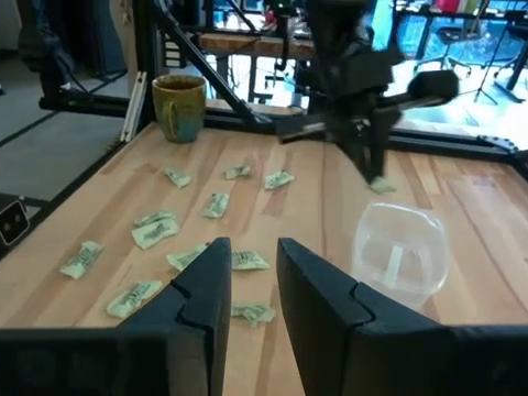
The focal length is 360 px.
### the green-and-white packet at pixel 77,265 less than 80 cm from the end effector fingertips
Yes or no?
Yes.

